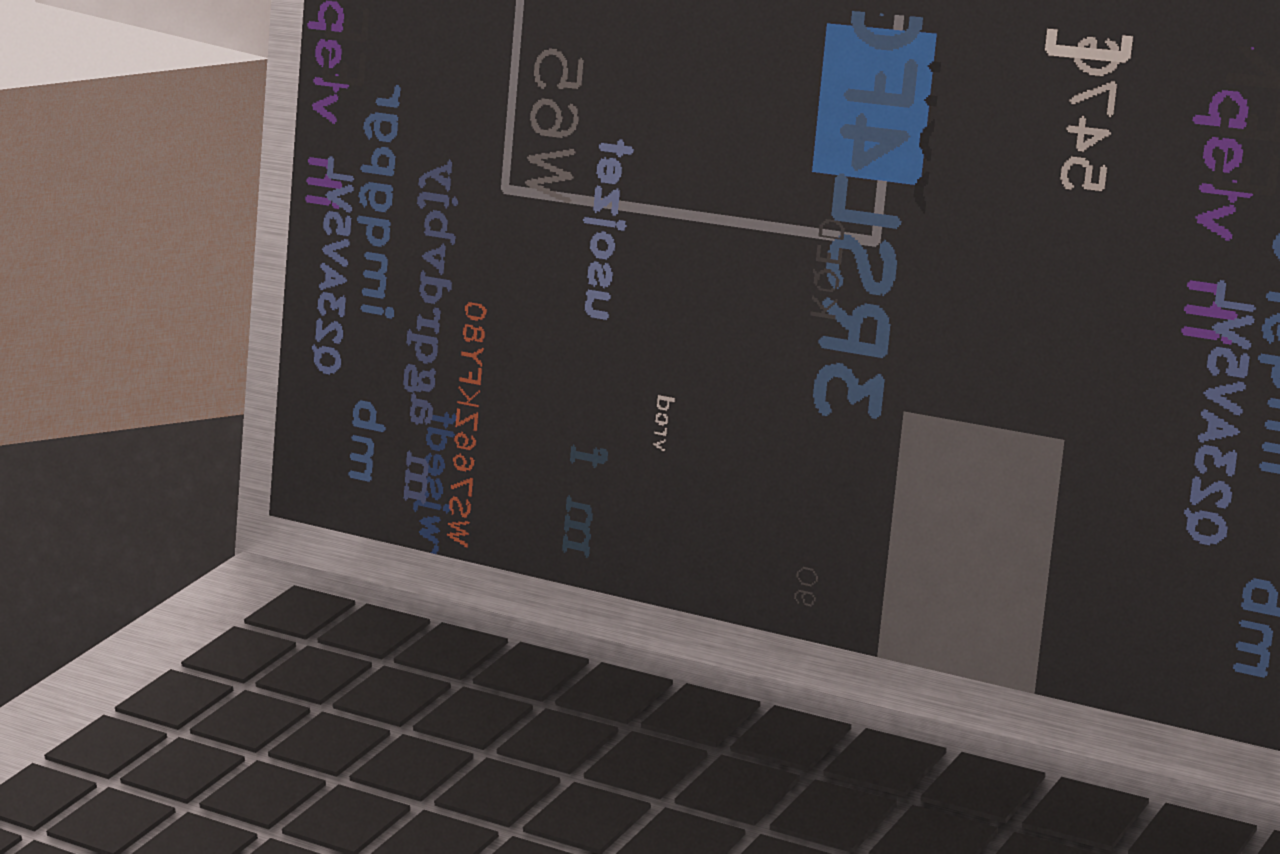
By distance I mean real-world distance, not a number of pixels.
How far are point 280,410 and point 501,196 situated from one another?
2.86 inches

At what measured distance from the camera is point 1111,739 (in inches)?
17.92

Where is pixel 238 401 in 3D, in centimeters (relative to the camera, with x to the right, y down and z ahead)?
(-46.5, -3.0, 302.9)

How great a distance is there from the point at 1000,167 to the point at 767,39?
5.2 cm

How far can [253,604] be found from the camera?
1.755 feet

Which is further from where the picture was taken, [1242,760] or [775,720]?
[775,720]

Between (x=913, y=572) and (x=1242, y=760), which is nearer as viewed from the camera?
(x=1242, y=760)

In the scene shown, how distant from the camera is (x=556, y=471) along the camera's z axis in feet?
1.680

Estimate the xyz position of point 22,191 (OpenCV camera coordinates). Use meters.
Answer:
(-0.897, -0.342, 3.802)

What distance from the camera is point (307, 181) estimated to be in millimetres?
539

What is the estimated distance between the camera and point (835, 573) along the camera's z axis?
0.481 meters

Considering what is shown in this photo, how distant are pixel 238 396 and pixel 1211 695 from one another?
8.727ft

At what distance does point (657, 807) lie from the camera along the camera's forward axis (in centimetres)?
45.4

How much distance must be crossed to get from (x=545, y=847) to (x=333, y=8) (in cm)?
18.5

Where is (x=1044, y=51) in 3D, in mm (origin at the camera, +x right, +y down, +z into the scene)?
(70, -65, 450)

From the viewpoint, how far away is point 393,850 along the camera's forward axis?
1.463ft

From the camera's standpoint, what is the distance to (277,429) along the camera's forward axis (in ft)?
1.801

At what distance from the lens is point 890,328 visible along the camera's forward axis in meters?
0.470

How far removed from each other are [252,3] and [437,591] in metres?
3.913

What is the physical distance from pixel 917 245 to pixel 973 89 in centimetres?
2.9
